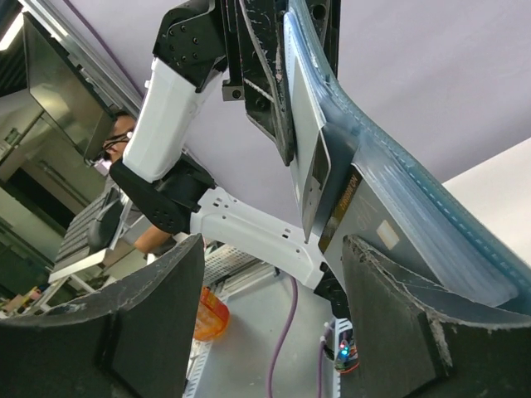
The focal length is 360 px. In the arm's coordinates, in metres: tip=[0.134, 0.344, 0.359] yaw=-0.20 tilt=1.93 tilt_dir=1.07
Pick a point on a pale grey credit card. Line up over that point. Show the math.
Pale grey credit card: at (304, 108)
Where the gripper would land: below the image
Error right in the image ≈ 0.041 m
Error up in the image ≈ 0.023 m
Image right, in the arm's axes = (cos(yaw), sin(yaw)) = (cos(-0.20), sin(-0.20)) = (0.980, -0.199)
Image up, in the arm's axes = (-sin(yaw), cos(yaw)) = (0.199, 0.980)
Move = error right × image right + error up × image up = 0.041 × (0.980, -0.199) + 0.023 × (0.199, 0.980) = (0.045, 0.014) m
Target = tip + move = (0.134, 0.344) + (0.045, 0.014) = (0.179, 0.358) m
Distance to move = √(0.045² + 0.014²) = 0.047 m
Lined up to begin with (within 0.02 m)? 0.047 ≥ 0.02, so no
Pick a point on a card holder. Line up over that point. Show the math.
Card holder: at (424, 215)
Where the gripper would land: below the image
Error right in the image ≈ 0.054 m
Error up in the image ≈ -0.033 m (measured in the arm's xy plane; from this camera angle, the point appears above the landing spot)
Image right, in the arm's axes = (cos(yaw), sin(yaw)) = (cos(-0.20), sin(-0.20)) = (0.980, -0.199)
Image up, in the arm's axes = (-sin(yaw), cos(yaw)) = (0.199, 0.980)
Move = error right × image right + error up × image up = 0.054 × (0.980, -0.199) + (-0.033) × (0.199, 0.980) = (0.046, -0.043) m
Target = tip + move = (0.134, 0.344) + (0.046, -0.043) = (0.180, 0.301) m
Distance to move = √(0.046² + (-0.043)²) = 0.063 m
Lined up to begin with (within 0.02 m)? 0.063 ≥ 0.02, so no
